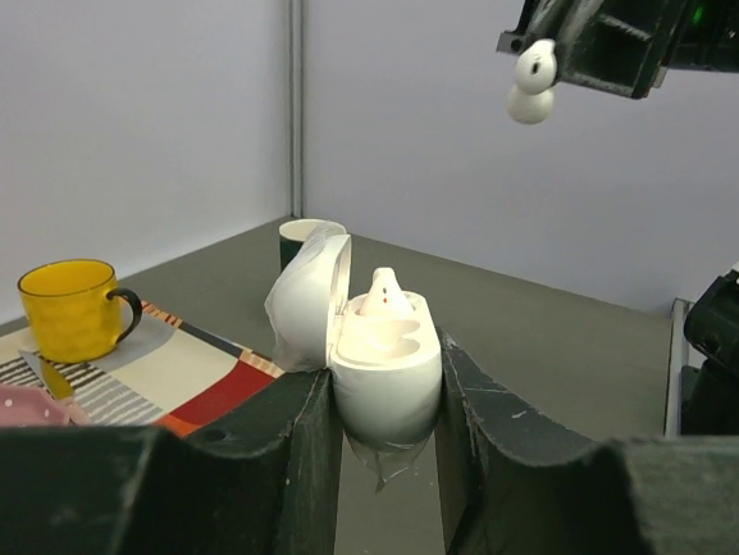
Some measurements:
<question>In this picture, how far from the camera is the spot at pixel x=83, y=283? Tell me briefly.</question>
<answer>Approximately 55.1 centimeters.</answer>
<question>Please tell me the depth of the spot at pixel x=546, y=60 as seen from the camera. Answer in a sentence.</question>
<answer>I'd estimate 15.8 centimeters.</answer>
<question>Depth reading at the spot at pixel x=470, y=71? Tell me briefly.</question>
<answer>79.2 centimeters from the camera.</answer>
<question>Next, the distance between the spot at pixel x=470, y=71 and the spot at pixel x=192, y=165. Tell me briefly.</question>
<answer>About 47.4 centimeters.</answer>
